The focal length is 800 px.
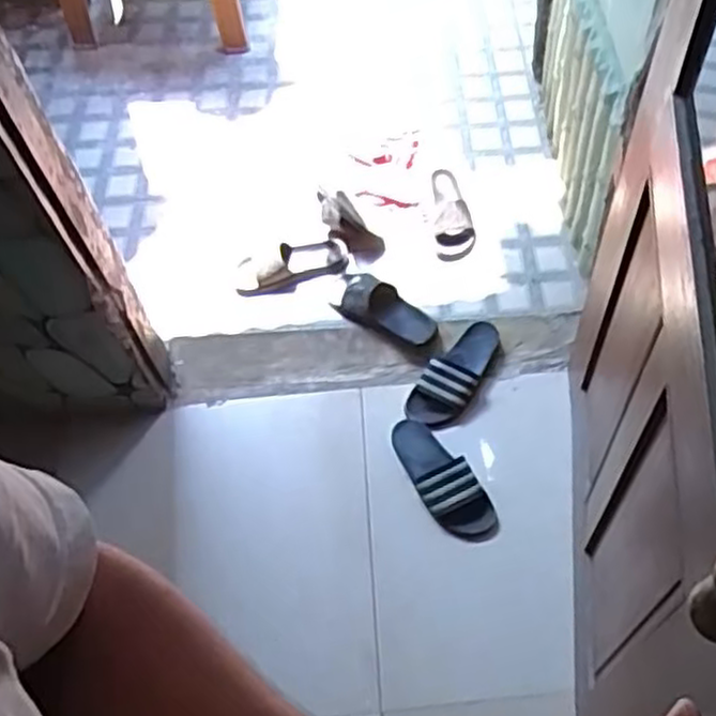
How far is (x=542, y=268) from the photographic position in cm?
172.2

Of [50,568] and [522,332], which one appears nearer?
[50,568]

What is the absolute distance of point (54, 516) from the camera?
0.336 meters

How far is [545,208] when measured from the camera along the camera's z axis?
1.908 meters

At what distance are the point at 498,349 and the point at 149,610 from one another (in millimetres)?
1320

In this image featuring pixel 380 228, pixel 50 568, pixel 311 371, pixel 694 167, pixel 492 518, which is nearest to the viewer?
pixel 50 568

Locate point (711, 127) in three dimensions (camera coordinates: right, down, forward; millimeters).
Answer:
(927, -604, 1986)

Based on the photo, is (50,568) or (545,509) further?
(545,509)

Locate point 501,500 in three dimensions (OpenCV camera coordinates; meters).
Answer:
(0.276, 0.267, 1.522)

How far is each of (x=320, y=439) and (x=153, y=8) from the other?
1372mm

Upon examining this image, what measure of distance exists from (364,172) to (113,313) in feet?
2.542

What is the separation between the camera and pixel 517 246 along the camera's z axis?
176.6cm

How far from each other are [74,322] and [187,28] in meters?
1.242

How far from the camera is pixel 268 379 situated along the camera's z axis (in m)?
1.659

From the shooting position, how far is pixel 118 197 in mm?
1926

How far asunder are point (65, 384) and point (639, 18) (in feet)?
4.016

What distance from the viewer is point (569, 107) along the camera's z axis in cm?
165.2

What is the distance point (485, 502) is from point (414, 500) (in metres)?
0.133

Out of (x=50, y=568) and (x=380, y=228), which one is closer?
(x=50, y=568)

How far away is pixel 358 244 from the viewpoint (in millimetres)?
1747

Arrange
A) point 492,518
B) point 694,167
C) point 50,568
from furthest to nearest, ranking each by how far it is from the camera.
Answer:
point 492,518
point 694,167
point 50,568

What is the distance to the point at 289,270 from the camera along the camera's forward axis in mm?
1768

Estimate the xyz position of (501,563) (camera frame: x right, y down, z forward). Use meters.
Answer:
(0.264, 0.368, 1.461)
